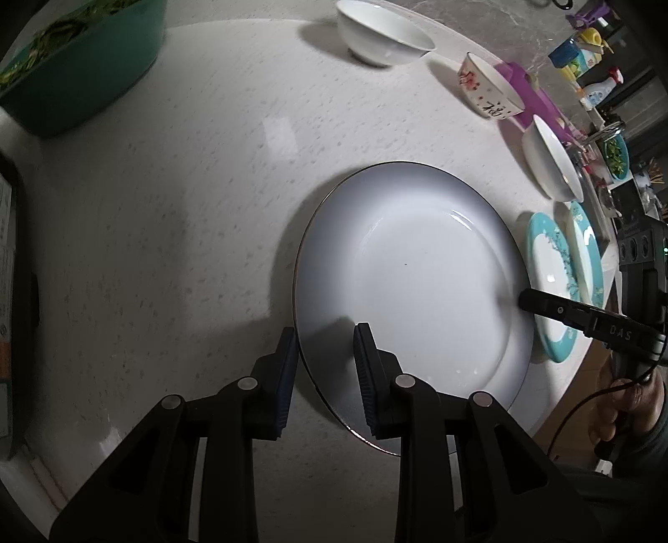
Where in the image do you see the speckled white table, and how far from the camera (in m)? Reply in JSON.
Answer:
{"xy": [188, 188], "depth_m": 0.131}

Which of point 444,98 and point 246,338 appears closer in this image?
point 246,338

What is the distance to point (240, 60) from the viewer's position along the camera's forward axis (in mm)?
165

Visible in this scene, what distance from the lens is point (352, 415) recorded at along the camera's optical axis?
0.113 meters

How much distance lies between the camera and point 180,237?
0.410ft

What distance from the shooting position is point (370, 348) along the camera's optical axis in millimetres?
98

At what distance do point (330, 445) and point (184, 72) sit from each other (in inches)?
11.68

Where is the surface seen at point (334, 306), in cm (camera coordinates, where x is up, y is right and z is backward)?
(-1.9, 0.3, -12.9)

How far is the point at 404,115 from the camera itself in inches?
7.93

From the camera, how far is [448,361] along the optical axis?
143mm

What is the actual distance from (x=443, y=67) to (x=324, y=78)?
0.778 feet

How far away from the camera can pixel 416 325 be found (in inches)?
5.70

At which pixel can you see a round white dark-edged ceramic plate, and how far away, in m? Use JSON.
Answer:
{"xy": [417, 284], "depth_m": 0.151}

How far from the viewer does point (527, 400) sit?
172 millimetres

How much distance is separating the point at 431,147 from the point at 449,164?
0.076 ft

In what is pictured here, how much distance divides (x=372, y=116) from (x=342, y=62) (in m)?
0.085

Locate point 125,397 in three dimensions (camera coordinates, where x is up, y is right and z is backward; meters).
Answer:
(-0.071, -0.112, -0.095)

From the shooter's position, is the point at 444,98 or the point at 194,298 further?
the point at 444,98

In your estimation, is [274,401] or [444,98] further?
[444,98]
